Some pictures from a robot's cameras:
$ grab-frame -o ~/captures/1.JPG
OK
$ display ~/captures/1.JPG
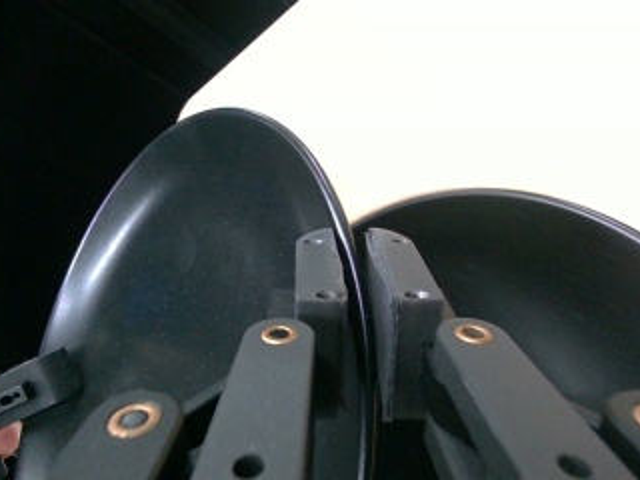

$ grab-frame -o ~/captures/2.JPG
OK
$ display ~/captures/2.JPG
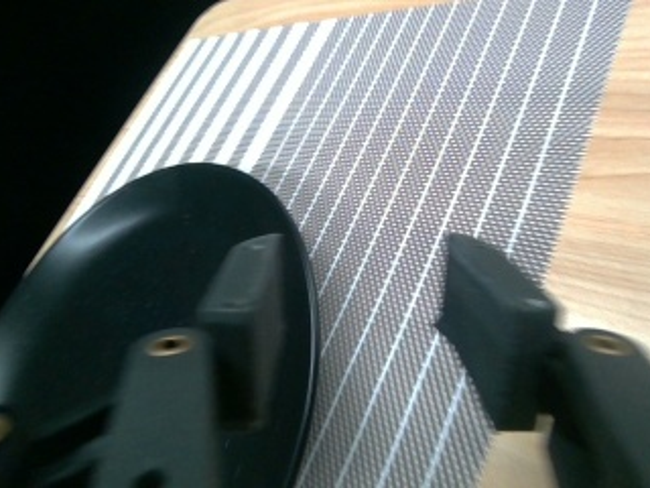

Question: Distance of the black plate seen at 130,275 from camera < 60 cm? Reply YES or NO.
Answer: YES.

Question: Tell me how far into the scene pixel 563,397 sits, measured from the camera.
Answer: Looks like 6.7 cm.

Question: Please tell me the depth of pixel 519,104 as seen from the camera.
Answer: That's 17.3 cm.

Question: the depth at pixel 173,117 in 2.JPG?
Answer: It's about 30.9 cm away.

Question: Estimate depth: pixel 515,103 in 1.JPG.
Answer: Estimated at 21.1 cm.

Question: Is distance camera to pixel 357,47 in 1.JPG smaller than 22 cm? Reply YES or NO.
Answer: NO.

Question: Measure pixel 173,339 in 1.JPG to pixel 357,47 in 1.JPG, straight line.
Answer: It comes to 27.2 cm.

